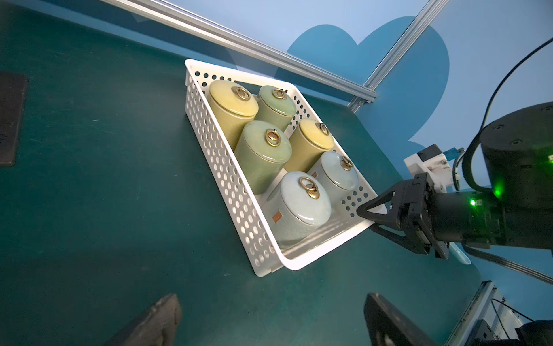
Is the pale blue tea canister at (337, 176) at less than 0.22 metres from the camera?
no
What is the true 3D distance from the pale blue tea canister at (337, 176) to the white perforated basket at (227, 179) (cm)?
roughly 17 centimetres
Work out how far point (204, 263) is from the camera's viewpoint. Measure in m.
Estimated at 0.23 metres.
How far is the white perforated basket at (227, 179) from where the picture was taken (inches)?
The depth is 10 inches.
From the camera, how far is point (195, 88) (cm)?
I'd say 28 centimetres.
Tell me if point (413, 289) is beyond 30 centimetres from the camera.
yes
